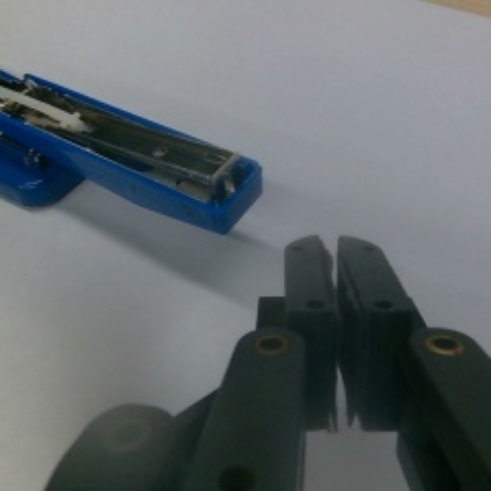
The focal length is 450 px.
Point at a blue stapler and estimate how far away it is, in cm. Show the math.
Pixel: (17, 134)
Endpoints: (16, 200), (62, 89)
Span in pixels = √((62 - 16)² + (200 - 89)²) = 120 px
True span ≈ 4.6 cm
Distance from the camera = focal length · true span / span in pixels = 450 · 4.6 / 120 = 17.2 cm
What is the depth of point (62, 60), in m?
0.240
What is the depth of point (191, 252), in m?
0.162
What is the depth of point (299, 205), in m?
0.176
